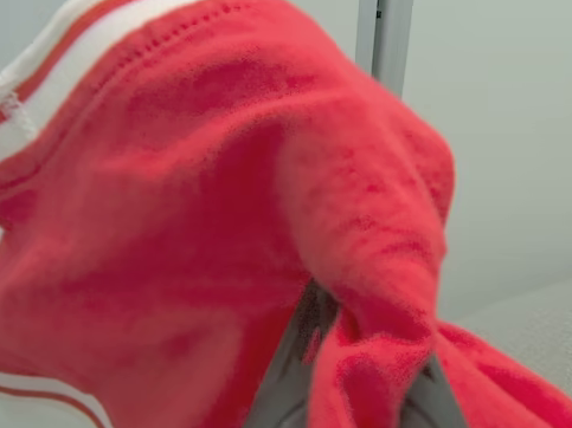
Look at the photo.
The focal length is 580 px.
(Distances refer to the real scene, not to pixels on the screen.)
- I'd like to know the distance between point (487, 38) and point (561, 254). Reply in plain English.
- I get 506 millimetres.
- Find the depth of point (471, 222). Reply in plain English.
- About 939 millimetres from the camera.
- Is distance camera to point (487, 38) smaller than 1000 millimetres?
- yes
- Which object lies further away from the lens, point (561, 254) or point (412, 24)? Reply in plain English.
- It's point (561, 254).
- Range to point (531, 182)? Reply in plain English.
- The camera is 986 millimetres from point (531, 182).
